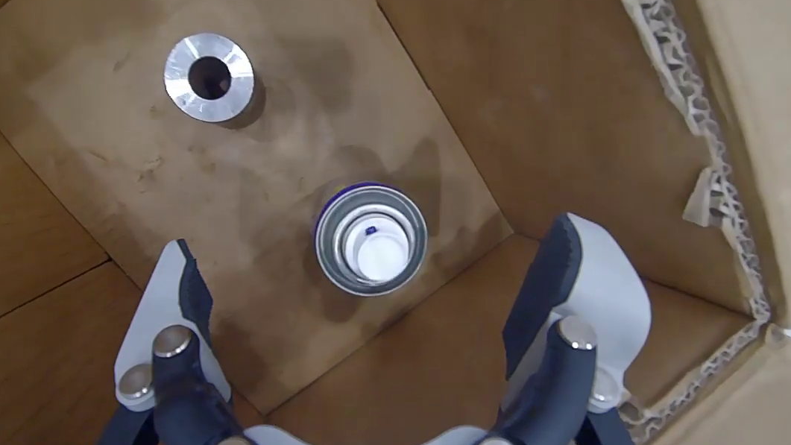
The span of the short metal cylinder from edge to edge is 1.6in.
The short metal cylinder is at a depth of 6.9in.
